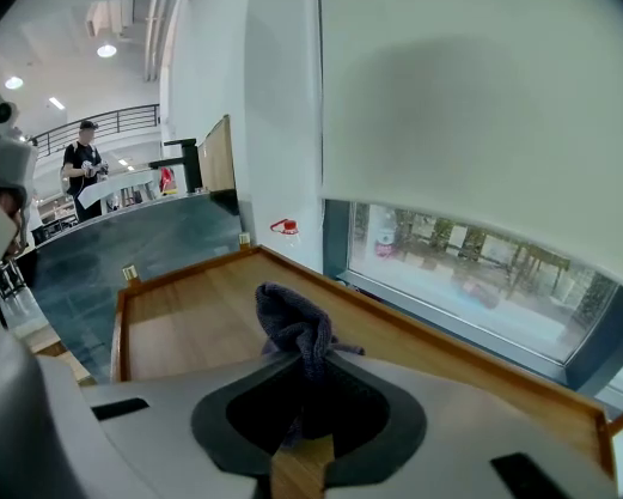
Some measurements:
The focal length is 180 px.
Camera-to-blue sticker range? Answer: This image doesn't seem to have a blue sticker in it.
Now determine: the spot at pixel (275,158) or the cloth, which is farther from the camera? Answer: The spot at pixel (275,158)
